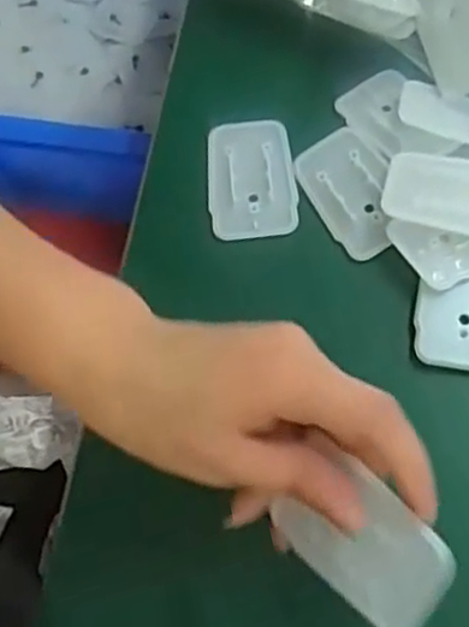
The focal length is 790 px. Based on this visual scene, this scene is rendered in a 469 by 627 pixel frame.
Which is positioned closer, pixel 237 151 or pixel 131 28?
pixel 237 151

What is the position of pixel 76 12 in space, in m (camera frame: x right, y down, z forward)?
(-0.148, -0.282, 0.722)

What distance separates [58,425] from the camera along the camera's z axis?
51.9 cm

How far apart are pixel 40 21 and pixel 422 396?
0.524 m

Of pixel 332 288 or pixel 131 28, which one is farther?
pixel 131 28

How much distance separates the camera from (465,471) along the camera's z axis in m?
0.363

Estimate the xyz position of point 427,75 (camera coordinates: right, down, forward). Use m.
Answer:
(0.105, -0.129, 0.411)

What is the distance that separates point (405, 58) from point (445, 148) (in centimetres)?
6.1

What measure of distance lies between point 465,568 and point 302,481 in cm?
11.7

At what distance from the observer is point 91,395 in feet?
0.963

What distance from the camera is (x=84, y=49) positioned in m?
0.703

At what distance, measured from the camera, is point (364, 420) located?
271 mm

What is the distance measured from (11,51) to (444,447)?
51.9cm

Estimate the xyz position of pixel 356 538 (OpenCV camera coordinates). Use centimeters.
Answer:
(4.4, 7.7, 29.1)

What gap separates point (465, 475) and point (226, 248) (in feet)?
0.513

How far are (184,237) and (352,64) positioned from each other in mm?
132

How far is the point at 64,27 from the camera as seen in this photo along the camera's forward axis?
2.333ft

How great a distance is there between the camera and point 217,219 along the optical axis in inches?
15.89

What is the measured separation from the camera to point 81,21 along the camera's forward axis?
0.721 meters

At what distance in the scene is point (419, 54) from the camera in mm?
411
